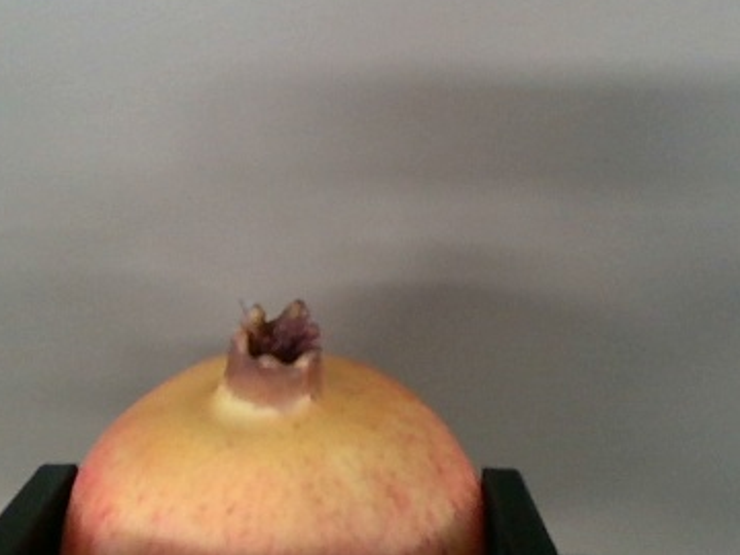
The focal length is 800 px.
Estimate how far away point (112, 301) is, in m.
0.24
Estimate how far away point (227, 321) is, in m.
0.24
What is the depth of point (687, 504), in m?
0.25
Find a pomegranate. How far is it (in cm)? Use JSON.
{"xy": [276, 523], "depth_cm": 11.2}
